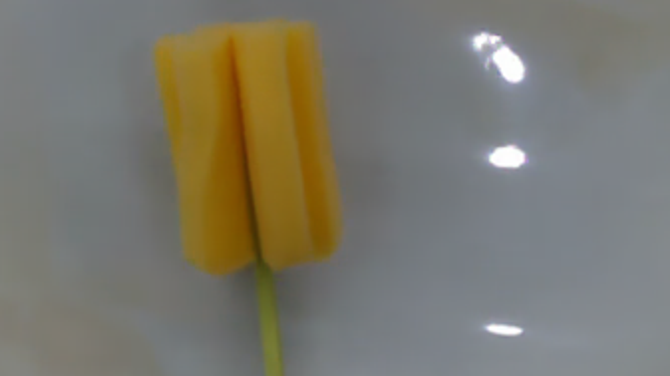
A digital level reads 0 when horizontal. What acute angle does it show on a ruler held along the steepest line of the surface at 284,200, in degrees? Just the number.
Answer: 17
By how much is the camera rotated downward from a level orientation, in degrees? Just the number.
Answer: 82
